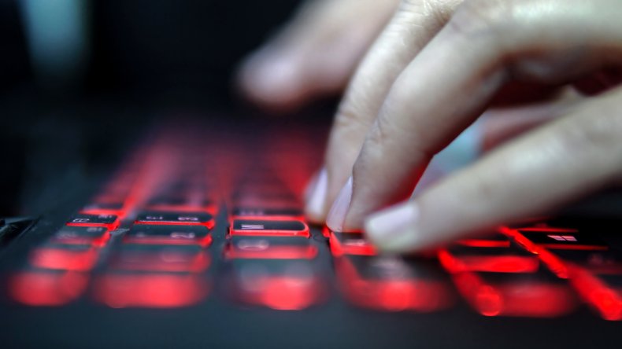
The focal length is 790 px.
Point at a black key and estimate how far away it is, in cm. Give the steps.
Pixel: (269, 247)
Opposite edges: (225, 247), (316, 248)
Apparent size = sqrt((316 - 225)**2 + (248 - 247)**2) = 91 px
True size ~ 1.6 cm
Depth = focal length * true size / apparent size = 790 * 1.6 / 91 = 13.9 cm
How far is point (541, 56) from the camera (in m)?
0.145
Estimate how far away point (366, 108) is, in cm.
17.0
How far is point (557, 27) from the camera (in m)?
0.142
